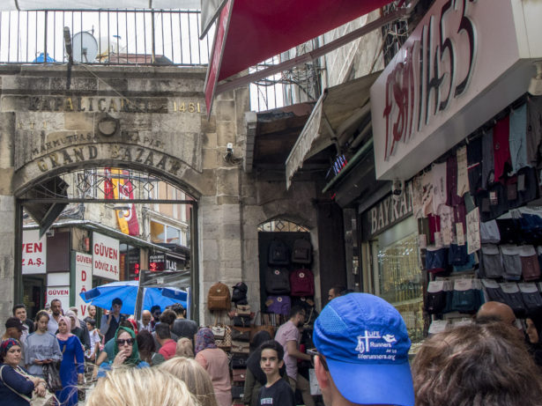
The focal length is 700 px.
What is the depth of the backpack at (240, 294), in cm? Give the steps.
Edge pixels: (239, 281), (239, 304)
Actual size ≈ 38.3 cm
Apparent size = 304 - 281 = 23 px
Distance = focal length * actual size / apparent size = 700 * 38.3 / 23 = 1165.7 cm
